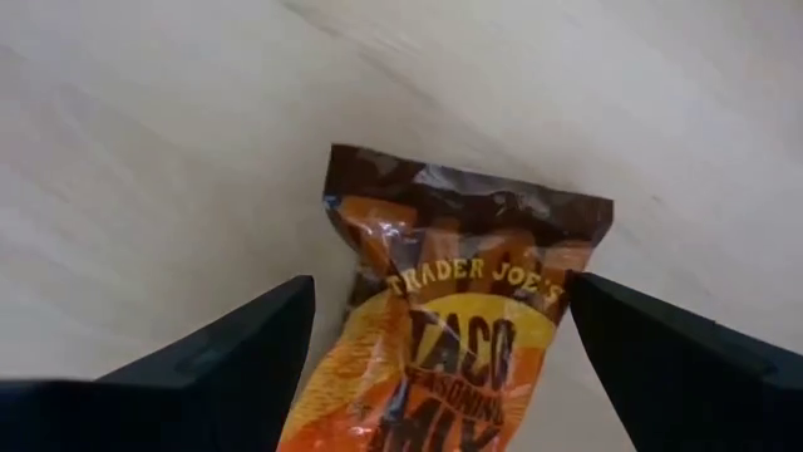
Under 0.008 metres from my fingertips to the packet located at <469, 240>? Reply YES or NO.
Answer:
NO.
